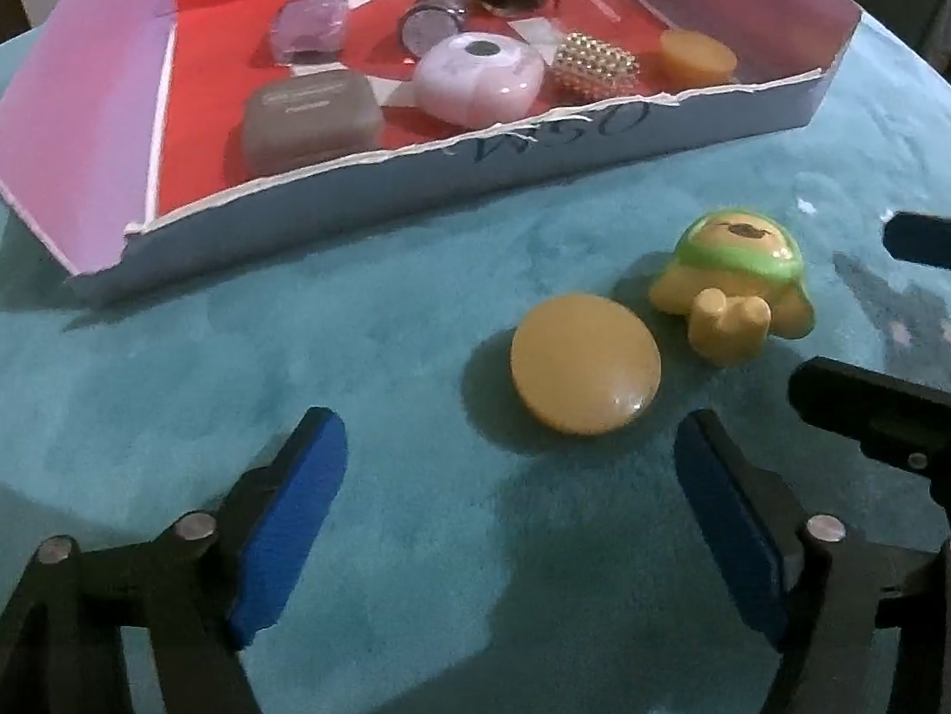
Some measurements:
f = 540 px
Input: To get the pink box at pixel <70, 151> to the horizontal middle of the wrist-camera image, which way does it need to be moved sideways?
A. left B. right
Output: B
Input: Which horizontal direction in the frame leads the small green toy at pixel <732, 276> to the cloth at pixel <510, 650>?
A. right B. left
Output: B
Input: From the round yellow disc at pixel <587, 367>, is the cloth at pixel <510, 650> down or up in the frame?
A. down B. up
Output: A
Input: Is the round yellow disc narrow enough to fit between gripper fingers that open to 1.8 cm?
A. No B. Yes
Output: A
Input: To get to the pink box at pixel <70, 151> in this view, which way must the round yellow disc slide, left or right?
A. right B. left
Output: B
Input: Pick up or down. In the frame, which way is the pink box at pixel <70, 151> from the cloth at pixel <510, 650>?
A. up B. down
Output: A
Input: Which way in the image, up or down, should the robot move the small green toy to put it at the cloth at pixel <510, 650>?
A. up B. down
Output: B
